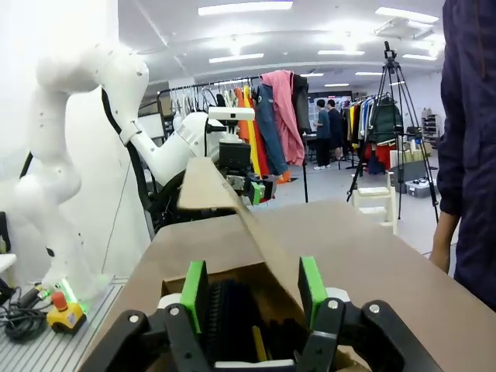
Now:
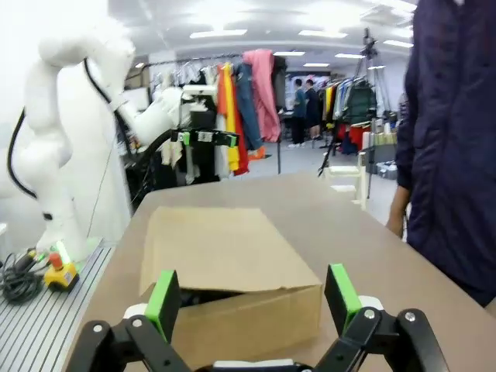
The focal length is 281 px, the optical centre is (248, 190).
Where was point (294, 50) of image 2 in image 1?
[314, 71]
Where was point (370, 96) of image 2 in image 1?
[394, 113]
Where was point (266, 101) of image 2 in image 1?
[289, 123]
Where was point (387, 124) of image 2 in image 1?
[412, 140]
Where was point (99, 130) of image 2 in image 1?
[116, 159]
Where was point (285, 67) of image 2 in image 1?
[307, 87]
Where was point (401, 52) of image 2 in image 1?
[421, 65]
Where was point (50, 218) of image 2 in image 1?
[52, 254]
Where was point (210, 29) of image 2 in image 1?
[228, 54]
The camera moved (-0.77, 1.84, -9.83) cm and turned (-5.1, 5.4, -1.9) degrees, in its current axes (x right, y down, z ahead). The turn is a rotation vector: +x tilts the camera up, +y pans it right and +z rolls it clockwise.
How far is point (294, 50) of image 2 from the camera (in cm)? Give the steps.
In image 1: (314, 71)
Lens distortion: too large to triangulate
Depth by eye ≈ 567.9 cm
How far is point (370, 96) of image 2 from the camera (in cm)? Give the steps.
In image 1: (394, 113)
Lens distortion: too large to triangulate
Depth by eye ≈ 361.4 cm
